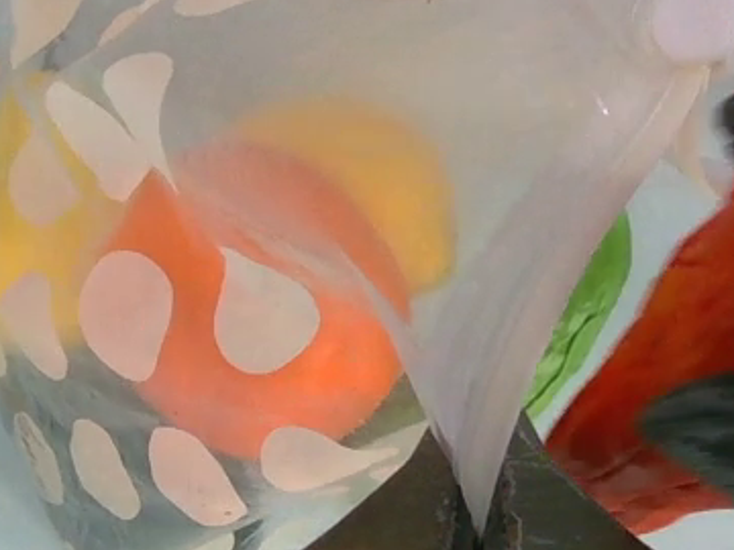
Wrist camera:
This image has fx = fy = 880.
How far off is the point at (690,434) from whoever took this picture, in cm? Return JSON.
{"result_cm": 8.3}

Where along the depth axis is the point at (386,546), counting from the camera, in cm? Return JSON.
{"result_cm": 8.3}

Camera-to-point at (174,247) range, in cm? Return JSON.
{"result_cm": 20.6}

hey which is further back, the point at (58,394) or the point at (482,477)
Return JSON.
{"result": "point at (58,394)"}

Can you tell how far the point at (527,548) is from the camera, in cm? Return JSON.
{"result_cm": 8.1}

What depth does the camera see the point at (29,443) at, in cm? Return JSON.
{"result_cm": 29.7}

